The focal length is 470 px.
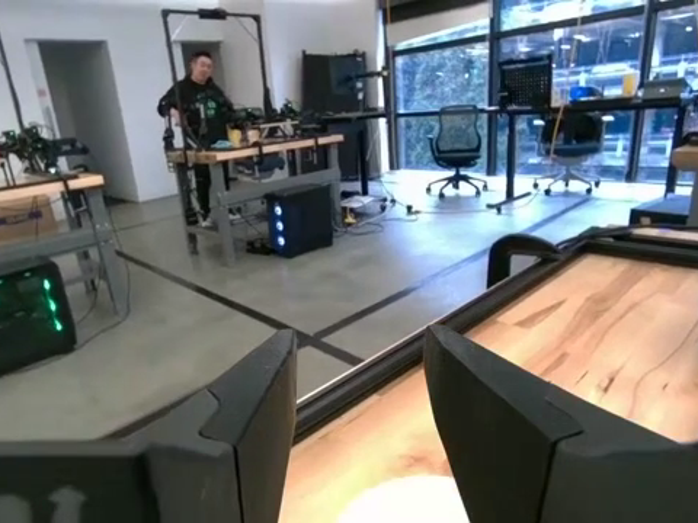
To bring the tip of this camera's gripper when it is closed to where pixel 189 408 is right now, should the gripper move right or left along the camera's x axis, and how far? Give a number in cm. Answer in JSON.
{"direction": "left", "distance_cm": 2.5}

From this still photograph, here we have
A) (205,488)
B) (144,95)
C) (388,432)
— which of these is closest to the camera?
(205,488)

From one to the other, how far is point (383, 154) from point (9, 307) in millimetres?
4040

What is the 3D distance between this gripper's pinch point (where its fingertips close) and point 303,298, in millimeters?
2425

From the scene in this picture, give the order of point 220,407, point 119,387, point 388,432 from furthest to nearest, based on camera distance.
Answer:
point 119,387 > point 388,432 > point 220,407

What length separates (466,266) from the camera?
2.828 meters

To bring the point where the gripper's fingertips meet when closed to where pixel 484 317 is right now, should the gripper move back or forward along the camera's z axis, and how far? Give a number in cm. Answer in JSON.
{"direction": "forward", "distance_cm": 44.9}

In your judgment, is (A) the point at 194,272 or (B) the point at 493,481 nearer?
(B) the point at 493,481

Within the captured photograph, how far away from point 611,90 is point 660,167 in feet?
2.648

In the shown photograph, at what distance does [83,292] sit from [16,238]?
1.717 feet

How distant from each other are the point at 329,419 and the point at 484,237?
306.5 centimetres

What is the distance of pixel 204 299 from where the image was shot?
2553 millimetres

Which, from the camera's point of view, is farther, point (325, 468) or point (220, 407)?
point (325, 468)

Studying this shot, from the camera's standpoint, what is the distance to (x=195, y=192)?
3281mm

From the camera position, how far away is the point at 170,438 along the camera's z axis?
2.25 inches

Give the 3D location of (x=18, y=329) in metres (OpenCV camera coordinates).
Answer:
(-1.415, 0.289, 1.898)

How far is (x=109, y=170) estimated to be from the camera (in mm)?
4763

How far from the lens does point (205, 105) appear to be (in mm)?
3007

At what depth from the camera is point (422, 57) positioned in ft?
16.083

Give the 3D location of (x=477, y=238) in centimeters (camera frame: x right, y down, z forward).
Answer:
(87.7, -15.4, 331.1)

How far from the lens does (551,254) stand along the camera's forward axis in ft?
2.242

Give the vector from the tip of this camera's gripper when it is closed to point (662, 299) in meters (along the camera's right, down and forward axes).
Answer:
(0.365, 0.025, 0.466)

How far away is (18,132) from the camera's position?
2133mm

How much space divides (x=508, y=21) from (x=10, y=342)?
15.001 ft

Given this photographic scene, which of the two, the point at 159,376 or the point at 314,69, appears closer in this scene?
the point at 159,376

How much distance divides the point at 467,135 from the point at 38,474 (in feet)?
15.046

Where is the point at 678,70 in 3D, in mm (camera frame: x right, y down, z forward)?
(2533, -1476, 3810)
